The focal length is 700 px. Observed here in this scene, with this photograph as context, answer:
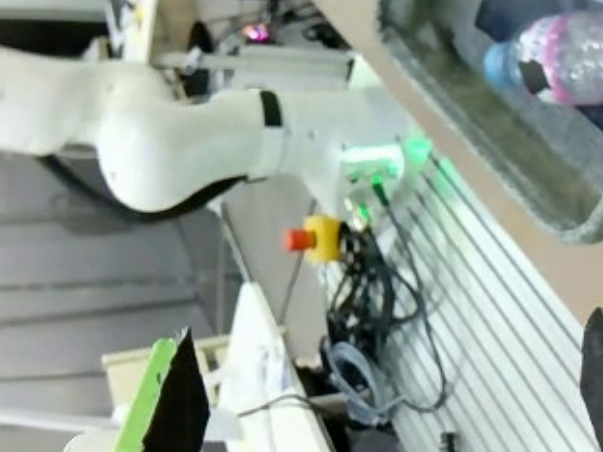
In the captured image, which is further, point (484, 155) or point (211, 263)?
point (211, 263)

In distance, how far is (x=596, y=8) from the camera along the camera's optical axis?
38.9 cm

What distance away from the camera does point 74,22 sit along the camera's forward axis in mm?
5615

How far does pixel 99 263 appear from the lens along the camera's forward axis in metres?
4.001

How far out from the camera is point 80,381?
11.162 feet

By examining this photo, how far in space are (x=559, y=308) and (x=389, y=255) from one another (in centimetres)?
32.6

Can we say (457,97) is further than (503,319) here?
No

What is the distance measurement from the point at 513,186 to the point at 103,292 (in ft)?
12.100

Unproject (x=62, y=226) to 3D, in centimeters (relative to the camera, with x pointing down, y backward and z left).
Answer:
(2.4, -404.8, 141.1)

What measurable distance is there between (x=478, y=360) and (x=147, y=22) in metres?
1.913

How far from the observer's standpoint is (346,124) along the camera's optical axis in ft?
2.975

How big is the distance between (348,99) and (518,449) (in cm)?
49.2

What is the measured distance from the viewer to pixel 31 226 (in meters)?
3.947

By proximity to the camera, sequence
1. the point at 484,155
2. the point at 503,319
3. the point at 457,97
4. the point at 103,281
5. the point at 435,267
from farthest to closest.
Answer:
the point at 103,281 → the point at 435,267 → the point at 503,319 → the point at 457,97 → the point at 484,155

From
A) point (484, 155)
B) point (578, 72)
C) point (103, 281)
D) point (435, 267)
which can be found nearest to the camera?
point (578, 72)

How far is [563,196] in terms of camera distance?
15.97 inches

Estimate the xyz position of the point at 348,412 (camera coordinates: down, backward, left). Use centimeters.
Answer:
(29.2, -108.3, -7.0)

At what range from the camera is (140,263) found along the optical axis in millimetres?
4117

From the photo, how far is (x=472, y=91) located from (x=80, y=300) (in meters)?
3.544

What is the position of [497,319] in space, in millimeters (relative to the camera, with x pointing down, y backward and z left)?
(107, -767, -216)

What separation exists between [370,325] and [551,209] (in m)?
0.652

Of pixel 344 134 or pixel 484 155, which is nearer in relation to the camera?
pixel 484 155

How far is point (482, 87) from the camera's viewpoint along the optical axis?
513 millimetres
